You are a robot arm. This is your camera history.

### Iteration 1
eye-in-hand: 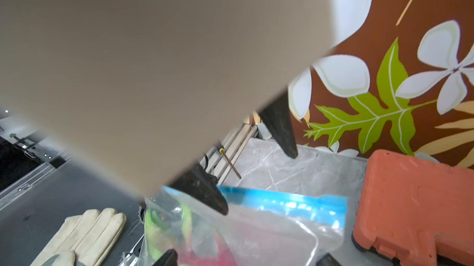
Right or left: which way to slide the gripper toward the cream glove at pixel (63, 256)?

Left.

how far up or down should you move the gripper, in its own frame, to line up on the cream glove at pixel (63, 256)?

Down 21.1 cm.

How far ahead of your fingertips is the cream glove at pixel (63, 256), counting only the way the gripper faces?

14.4 cm.


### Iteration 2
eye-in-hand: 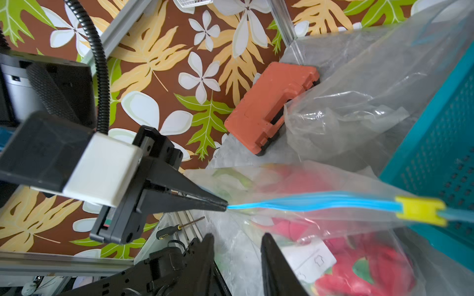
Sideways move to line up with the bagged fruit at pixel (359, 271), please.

Right 13.6 cm.

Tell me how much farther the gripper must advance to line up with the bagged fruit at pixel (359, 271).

4.6 cm.

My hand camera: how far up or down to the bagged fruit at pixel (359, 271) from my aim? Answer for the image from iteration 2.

Down 11.0 cm.

